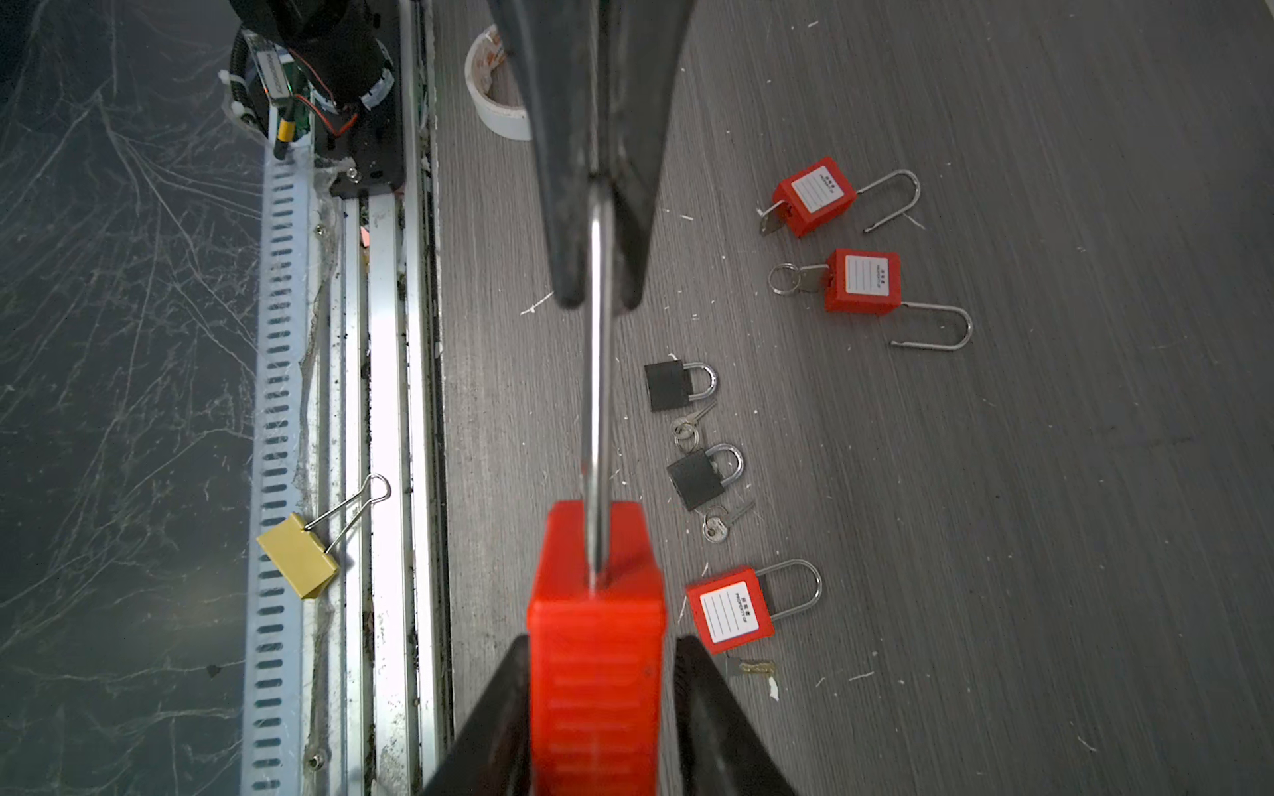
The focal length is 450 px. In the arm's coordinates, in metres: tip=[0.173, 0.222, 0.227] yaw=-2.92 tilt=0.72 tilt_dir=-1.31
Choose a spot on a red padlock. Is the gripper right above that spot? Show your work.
Red padlock: at (596, 620)
Spot straight below the gripper: (603, 656)
Offset right in the picture ≈ 0.001 m
Offset up in the picture ≈ 0.012 m
Picture right, in the arm's axes = (cos(yaw), sin(yaw)) = (cos(-2.92), sin(-2.92)) = (-0.976, -0.220)
Picture up, in the arm's axes = (-sin(yaw), cos(yaw)) = (0.220, -0.976)
Move = offset right × picture right + offset up × picture up = 0.001 × (-0.976, -0.220) + 0.012 × (0.220, -0.976) = (0.002, -0.012) m
Goal = tip + move = (0.173, 0.222) + (0.002, -0.012) = (0.175, 0.210) m
Length of the move = √(0.002² + (-0.012)²) = 0.012 m
Lined up (within 0.02 m)? 0.012 < 0.02, so yes
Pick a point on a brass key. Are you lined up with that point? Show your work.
Brass key: at (754, 666)
Spot straight below the gripper: (603, 656)
Offset right in the picture ≈ 0.091 m
Offset up in the picture ≈ -0.060 m
Picture right, in the arm's axes = (cos(yaw), sin(yaw)) = (cos(-2.92), sin(-2.92)) = (-0.976, -0.220)
Picture up, in the arm's axes = (-sin(yaw), cos(yaw)) = (0.220, -0.976)
Move = offset right × picture right + offset up × picture up = 0.091 × (-0.976, -0.220) + (-0.060) × (0.220, -0.976) = (-0.102, 0.039) m
Goal = tip + move = (0.173, 0.222) + (-0.102, 0.039) = (0.071, 0.261) m
Length of the move = √((-0.102)² + 0.039²) = 0.109 m
Lined up (within 0.02 m)? 0.109 ≥ 0.02, so no
